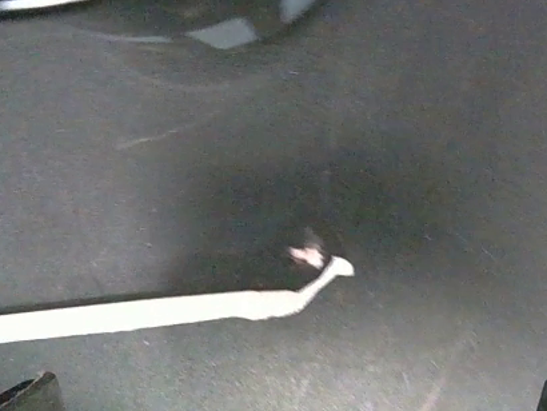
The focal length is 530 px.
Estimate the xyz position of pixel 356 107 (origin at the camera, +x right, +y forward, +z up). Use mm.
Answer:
(20, 124, 23)

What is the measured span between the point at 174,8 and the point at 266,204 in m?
0.050

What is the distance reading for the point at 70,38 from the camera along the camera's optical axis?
126 mm

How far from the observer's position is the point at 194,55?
0.408 ft

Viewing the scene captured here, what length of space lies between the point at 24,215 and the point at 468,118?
0.361ft

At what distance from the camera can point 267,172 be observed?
0.126 meters

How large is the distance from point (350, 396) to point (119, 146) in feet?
0.279

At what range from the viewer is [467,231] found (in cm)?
12.5

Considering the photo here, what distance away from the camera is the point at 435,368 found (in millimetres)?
129

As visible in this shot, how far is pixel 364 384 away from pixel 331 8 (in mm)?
92

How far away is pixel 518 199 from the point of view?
4.87 inches

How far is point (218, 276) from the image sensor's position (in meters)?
0.130

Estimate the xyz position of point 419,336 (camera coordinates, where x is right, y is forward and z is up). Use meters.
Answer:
(0.037, 0.129, -0.033)

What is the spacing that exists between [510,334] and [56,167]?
0.120 metres

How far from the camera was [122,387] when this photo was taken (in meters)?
0.134

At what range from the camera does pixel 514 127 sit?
4.81 inches

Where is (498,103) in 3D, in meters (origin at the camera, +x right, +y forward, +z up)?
(0.053, 0.122, 0.024)
